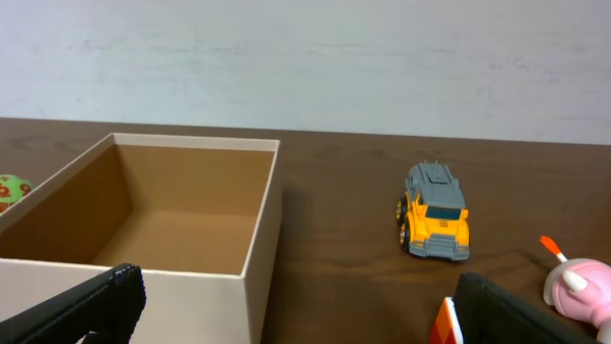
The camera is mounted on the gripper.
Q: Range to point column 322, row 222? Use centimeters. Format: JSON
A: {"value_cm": 39.3}
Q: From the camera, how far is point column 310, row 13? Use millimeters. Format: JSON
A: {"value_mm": 506}
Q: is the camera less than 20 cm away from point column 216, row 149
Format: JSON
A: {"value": false}
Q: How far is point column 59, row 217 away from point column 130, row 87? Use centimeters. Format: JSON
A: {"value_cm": 37.8}
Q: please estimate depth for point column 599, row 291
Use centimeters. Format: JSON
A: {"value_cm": 26.1}
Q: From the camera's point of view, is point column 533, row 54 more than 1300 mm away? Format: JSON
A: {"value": false}
